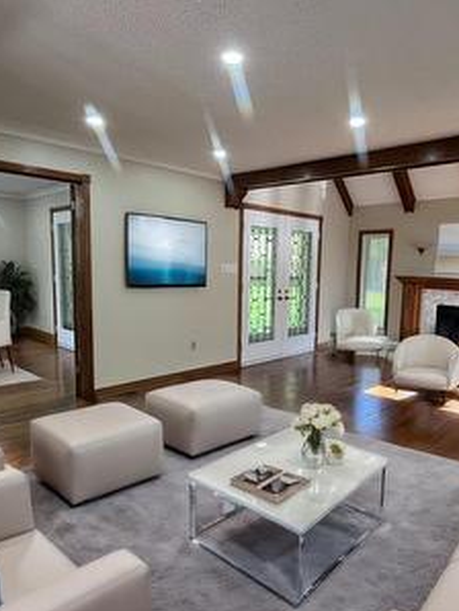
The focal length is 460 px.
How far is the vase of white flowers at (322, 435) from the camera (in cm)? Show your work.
Edge pixels: (316, 402), (316, 469)
Physical span ≈ 36.4 cm
Span in pixels = 469 - 402 = 67 px
Depth = focal length · physical span / span in pixels = 460 · 36.4 / 67 = 249.9 cm
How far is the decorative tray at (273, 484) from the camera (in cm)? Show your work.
Edge pixels: (230, 483), (308, 480)
Physical span ≈ 38.9 cm
Span in pixels = √((308 - 230)² + (483 - 480)²) = 78 px
Depth = focal length · physical span / span in pixels = 460 · 38.9 / 78 = 229.4 cm
